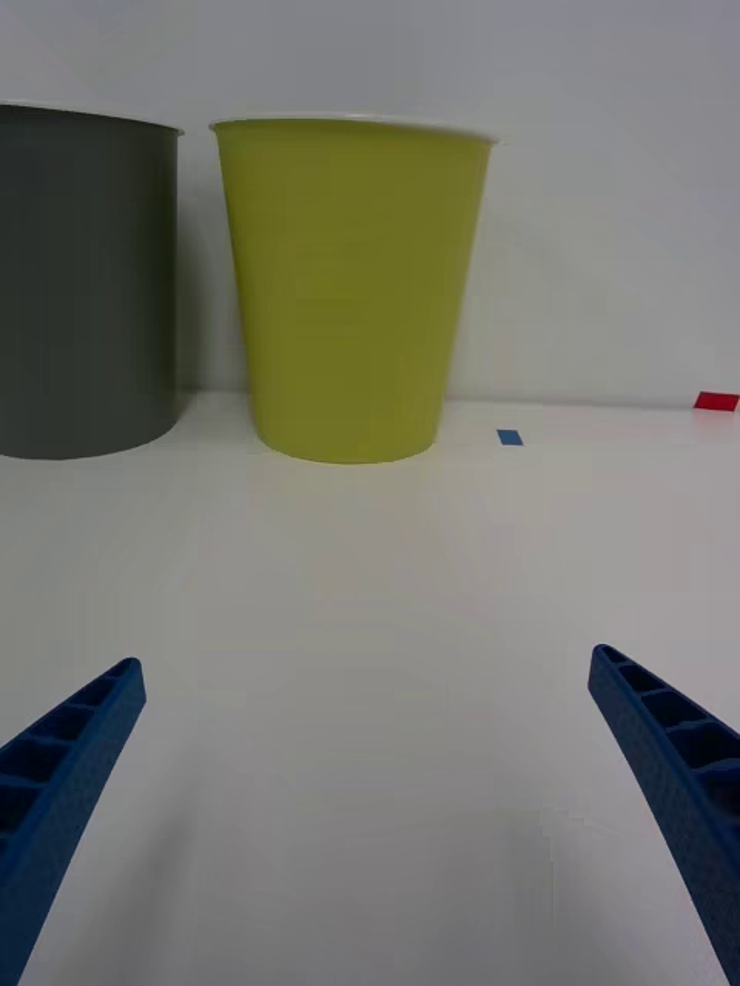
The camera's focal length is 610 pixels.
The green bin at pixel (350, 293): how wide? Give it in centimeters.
16.9 centimeters
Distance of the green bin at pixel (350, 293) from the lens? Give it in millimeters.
405 millimeters
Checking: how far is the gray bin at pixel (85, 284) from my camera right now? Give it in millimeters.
402 millimeters
